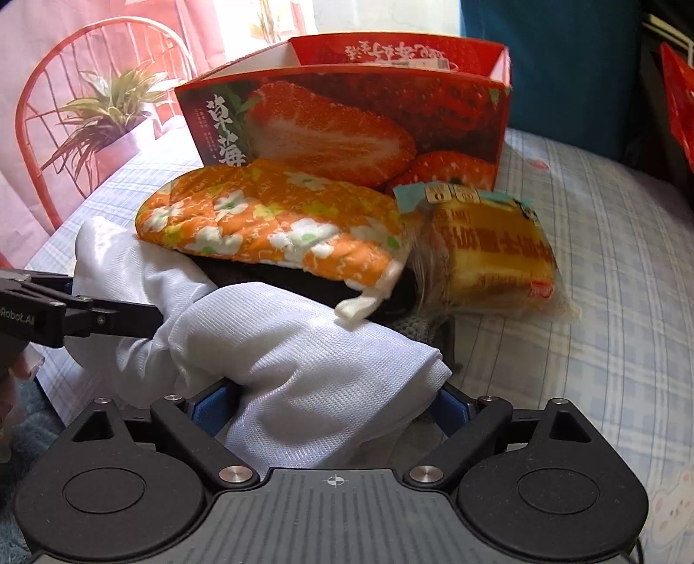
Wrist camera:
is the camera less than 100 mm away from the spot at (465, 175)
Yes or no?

no

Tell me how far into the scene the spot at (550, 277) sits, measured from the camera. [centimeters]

16.7 cm from the camera.

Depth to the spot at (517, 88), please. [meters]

The camera is 0.329 m from the spot at (517, 88).

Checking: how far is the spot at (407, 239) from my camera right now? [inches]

7.9 in from the camera.

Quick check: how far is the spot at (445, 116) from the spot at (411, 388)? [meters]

My estimate is 0.173 m.

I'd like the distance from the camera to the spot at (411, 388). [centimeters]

It's about 10.1 cm away.

